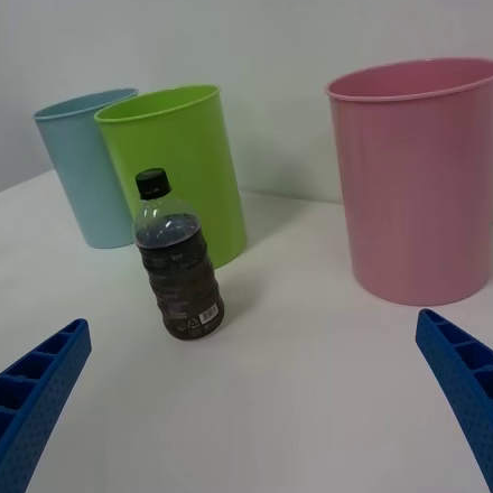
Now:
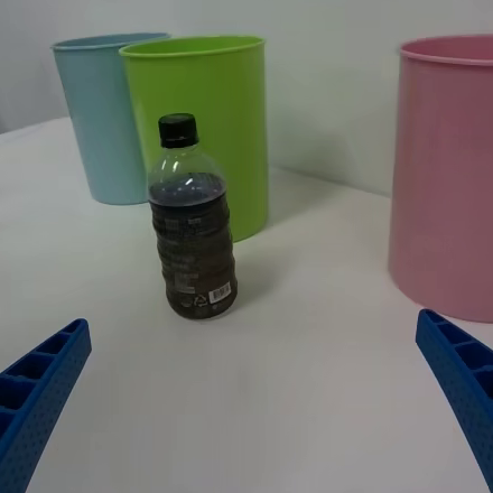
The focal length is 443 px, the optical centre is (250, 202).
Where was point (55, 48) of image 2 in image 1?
[37, 118]
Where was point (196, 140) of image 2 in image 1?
[169, 189]
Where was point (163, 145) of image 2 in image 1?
[141, 198]
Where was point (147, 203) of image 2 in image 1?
[135, 245]
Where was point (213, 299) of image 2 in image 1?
[203, 320]
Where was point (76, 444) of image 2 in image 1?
[103, 457]
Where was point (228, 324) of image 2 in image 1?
[219, 340]
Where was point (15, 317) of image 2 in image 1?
hidden
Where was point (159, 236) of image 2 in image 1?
[150, 273]
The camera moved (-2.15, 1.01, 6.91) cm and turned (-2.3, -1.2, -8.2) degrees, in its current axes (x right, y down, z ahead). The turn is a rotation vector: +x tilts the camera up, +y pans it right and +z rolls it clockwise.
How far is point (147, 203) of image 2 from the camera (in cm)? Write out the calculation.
Same point in image 1: (135, 245)
Lens distortion: small
With the camera's turn undone = (135, 245) rotated by (2.3, 1.2, 8.2) degrees = (141, 211)
Disparity in y = 211 - 203 = 8 px, too small to triangulate
Depth by eye ≈ 64.2 cm
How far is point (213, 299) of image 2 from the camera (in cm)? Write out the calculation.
Same point in image 1: (203, 320)
Lens distortion: small
With the camera's turn undone = (203, 320) rotated by (2.3, 1.2, 8.2) degrees = (198, 294)
Disparity in x = 198 - 213 = -15 px
Pixels from centre = 198 - 250 = -52 px
Depth = (focal length × move right - pixels from centre × move ahead) / disparity = (443 × (-2.15) - (-52) × 6.91) / (-15) = (-952.45 - (-359.32)) / (-15) = -593.13 / (-15) = 39.5 cm
